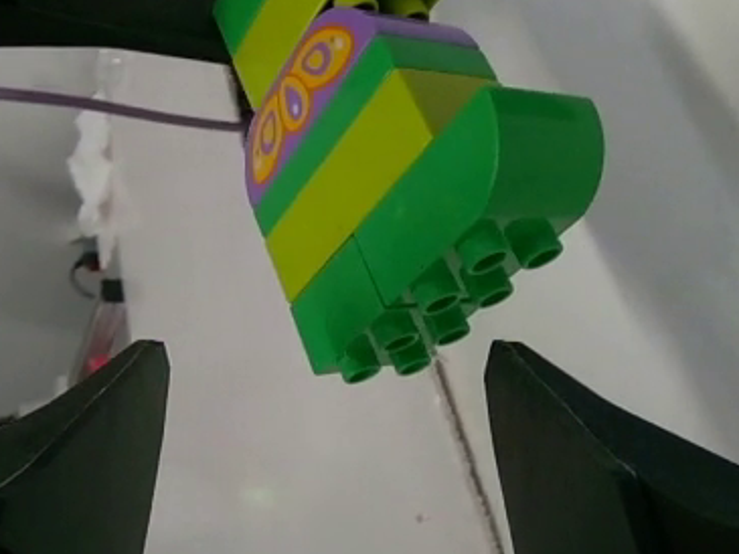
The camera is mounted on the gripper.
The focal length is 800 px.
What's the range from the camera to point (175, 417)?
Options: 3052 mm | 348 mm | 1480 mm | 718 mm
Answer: 718 mm
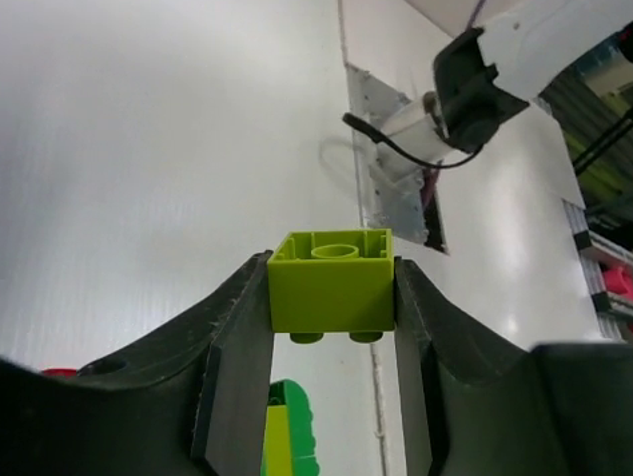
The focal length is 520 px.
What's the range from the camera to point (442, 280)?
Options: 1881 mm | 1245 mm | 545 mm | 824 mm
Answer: 545 mm
